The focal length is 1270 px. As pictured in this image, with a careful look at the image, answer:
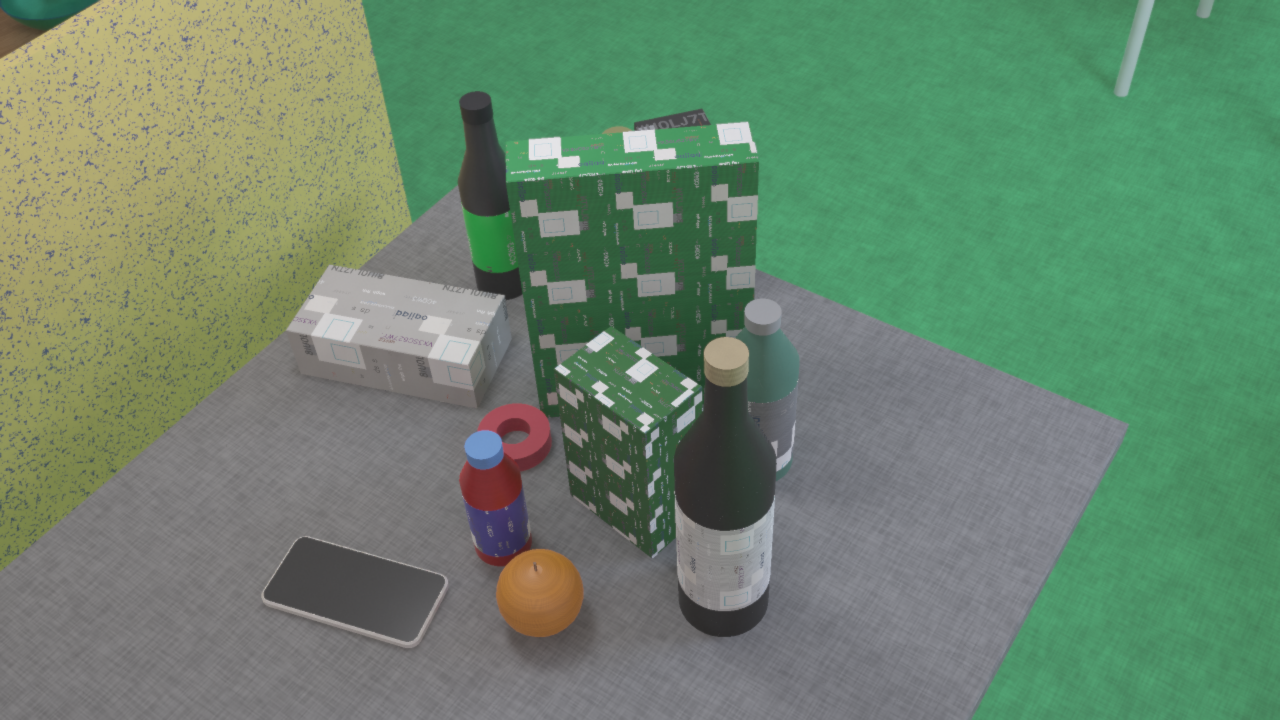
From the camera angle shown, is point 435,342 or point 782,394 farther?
point 435,342

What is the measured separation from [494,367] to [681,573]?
0.338 m

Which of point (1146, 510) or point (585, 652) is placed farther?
point (1146, 510)

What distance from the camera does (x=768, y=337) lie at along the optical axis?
104.1 centimetres

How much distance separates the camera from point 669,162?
1015mm

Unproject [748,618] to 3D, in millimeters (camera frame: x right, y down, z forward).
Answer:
(89, 211, 1035)

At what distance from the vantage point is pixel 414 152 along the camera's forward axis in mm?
2606

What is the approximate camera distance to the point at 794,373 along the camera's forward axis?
1.065 m

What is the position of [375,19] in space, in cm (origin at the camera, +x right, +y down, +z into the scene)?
(-61.7, -79.4, 295.9)

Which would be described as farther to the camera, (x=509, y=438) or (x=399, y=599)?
(x=509, y=438)

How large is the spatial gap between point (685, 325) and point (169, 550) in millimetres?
502

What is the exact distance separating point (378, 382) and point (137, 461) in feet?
0.773

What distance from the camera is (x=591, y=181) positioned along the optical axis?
1013 millimetres

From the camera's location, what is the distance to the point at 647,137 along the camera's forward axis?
40.87 inches

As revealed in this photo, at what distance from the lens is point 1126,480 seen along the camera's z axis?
1964mm

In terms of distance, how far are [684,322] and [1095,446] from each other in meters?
0.397

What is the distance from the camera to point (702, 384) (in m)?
1.199
